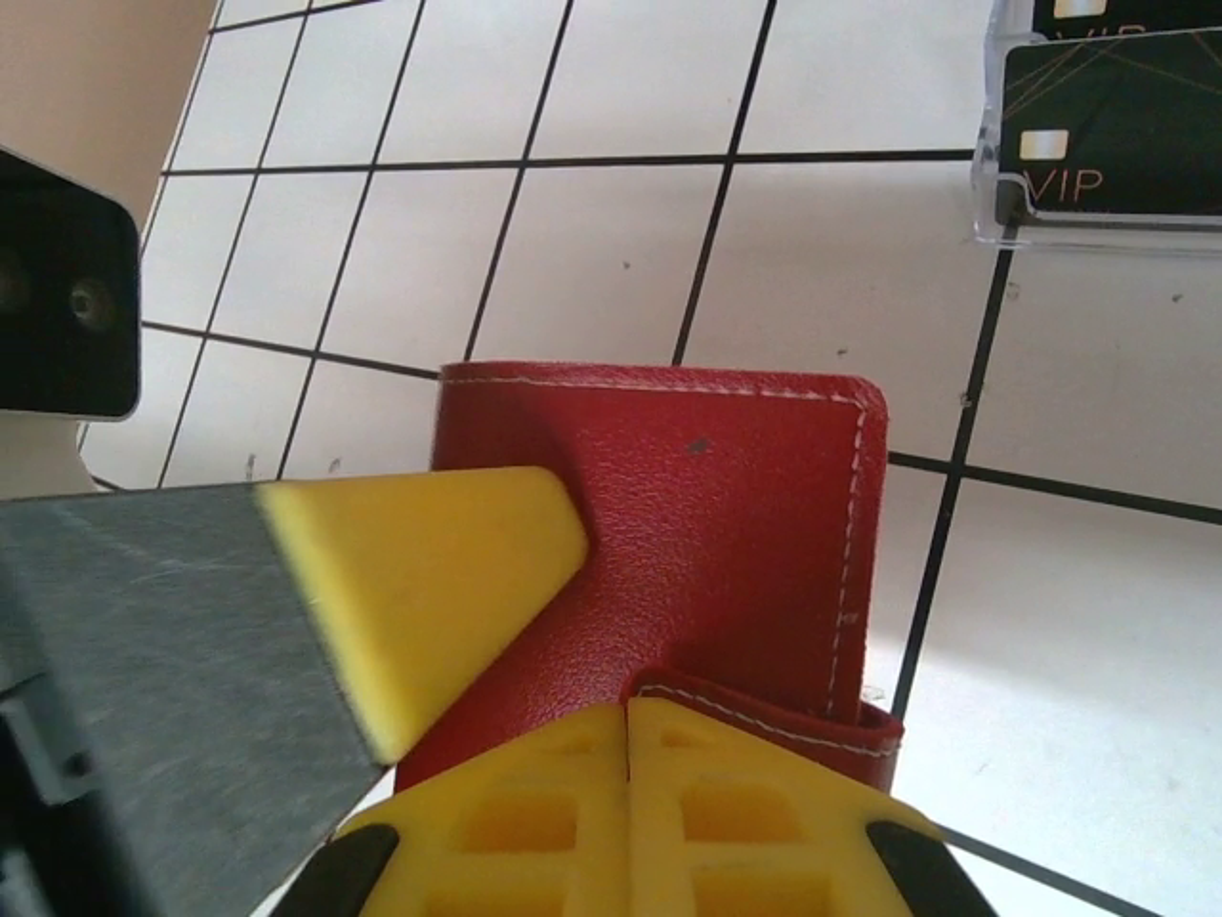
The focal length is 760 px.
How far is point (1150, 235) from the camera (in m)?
0.208
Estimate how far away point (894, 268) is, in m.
0.242
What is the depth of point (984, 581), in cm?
21.3
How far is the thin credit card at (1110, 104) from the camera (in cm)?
20.1
